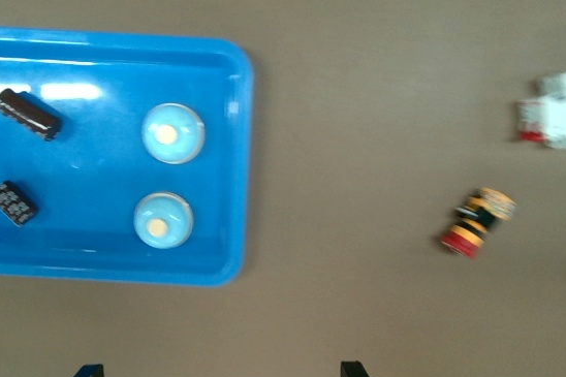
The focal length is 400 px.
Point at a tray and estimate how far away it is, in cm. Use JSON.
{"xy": [85, 179], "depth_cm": 46.0}
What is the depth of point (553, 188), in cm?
45.5
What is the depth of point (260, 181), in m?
0.460
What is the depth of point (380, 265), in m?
0.482
